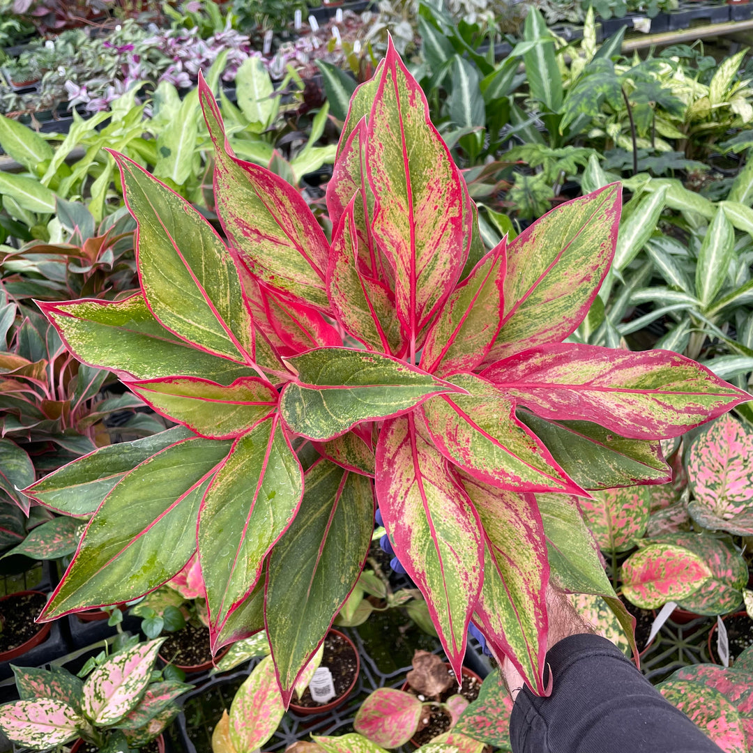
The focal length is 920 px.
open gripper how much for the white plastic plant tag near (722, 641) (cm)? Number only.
1.4
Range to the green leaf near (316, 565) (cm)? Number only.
65.8
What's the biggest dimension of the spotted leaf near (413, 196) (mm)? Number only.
209
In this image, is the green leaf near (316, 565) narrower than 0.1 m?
Yes.
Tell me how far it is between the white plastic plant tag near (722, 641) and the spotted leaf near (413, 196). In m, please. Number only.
0.669
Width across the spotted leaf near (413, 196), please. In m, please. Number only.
0.060
